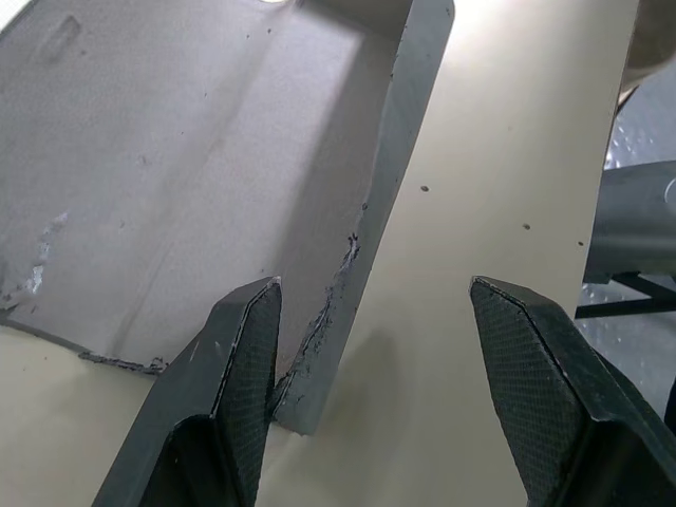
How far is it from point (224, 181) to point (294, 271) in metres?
0.041

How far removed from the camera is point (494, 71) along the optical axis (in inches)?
6.76

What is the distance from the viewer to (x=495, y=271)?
5.36 inches

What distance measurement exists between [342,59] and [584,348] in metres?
0.142

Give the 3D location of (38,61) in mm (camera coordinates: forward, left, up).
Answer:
(156, 112, 73)

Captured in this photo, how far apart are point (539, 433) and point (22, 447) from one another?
4.88 inches

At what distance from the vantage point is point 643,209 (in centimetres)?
32.8

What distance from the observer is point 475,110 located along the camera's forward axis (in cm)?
16.2

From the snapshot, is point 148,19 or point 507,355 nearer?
point 507,355

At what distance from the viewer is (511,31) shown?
182 mm

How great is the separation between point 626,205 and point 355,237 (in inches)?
12.74

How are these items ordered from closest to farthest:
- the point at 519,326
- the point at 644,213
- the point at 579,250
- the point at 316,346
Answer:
the point at 519,326 < the point at 316,346 < the point at 579,250 < the point at 644,213

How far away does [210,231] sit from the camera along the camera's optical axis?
0.135 metres

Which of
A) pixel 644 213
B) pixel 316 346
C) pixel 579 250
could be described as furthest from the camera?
pixel 644 213

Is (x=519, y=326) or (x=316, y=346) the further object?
(x=316, y=346)

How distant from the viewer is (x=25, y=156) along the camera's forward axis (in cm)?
14.1

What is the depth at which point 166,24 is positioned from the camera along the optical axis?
16.8 cm

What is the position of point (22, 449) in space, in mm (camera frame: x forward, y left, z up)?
(108, 82, -51)

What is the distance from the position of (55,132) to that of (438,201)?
0.446 ft

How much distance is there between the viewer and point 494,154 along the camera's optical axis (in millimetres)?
155

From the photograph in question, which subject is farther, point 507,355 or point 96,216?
point 96,216

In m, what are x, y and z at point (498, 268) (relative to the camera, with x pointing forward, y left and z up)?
(0.137, -0.052, -0.004)
